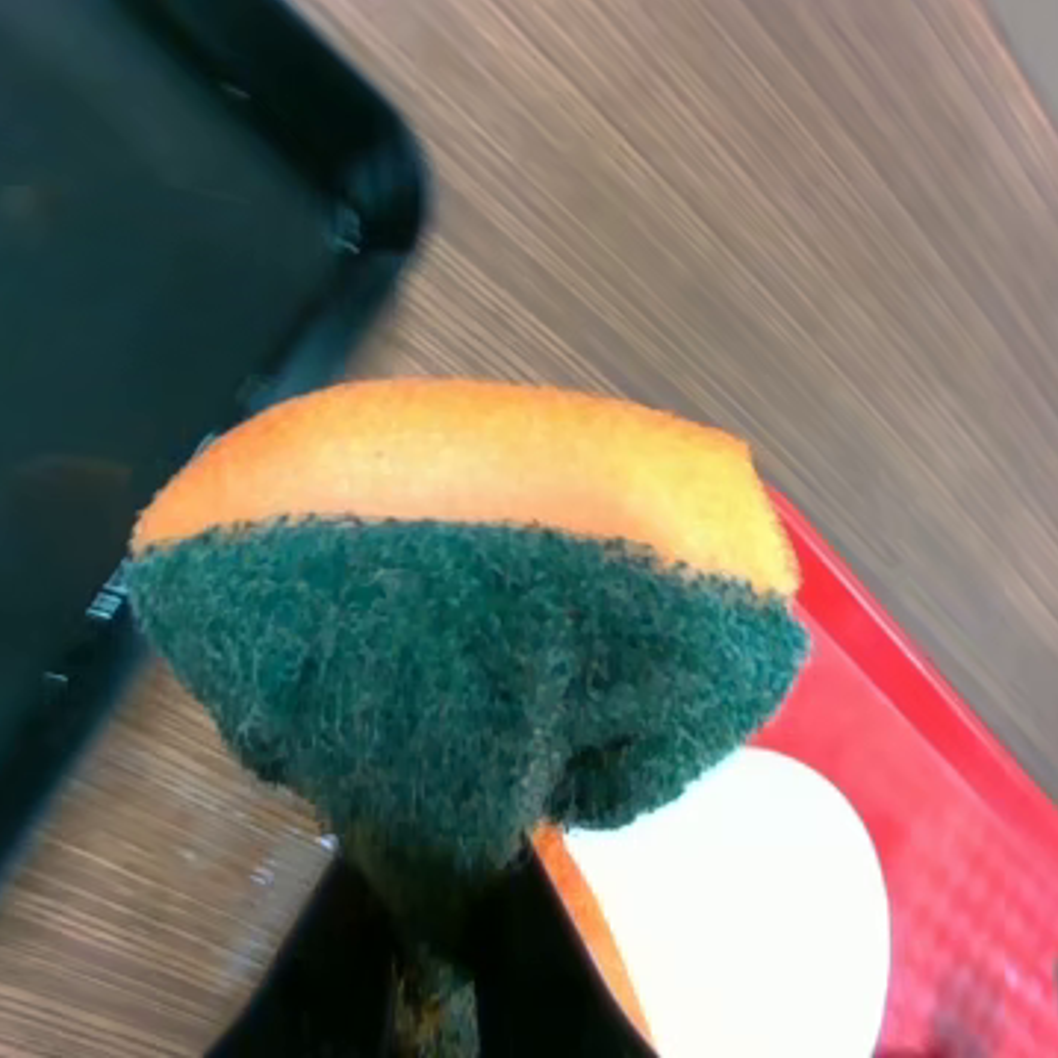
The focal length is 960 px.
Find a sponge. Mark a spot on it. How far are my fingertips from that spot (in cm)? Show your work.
Where the fingertips would meet: at (430, 869), depth ≈ 9.5 cm
Sponge: at (461, 576), depth ≈ 7.1 cm
Forward = object depth - fingertip depth = 7.1 - 9.5 = -2.4 cm
Right of the fingertips ≈ 0.3 cm
Down from the fingertips ≈ -3.0 cm
Total distance = √(forward² + right² + down²) = √((-2.4)² + 0.3² + (-3.0)²) = 3.9 cm
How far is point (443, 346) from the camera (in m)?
0.28
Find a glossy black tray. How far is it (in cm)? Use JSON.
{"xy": [36, 213], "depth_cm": 22.0}
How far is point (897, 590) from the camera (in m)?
0.37
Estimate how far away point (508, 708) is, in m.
0.07
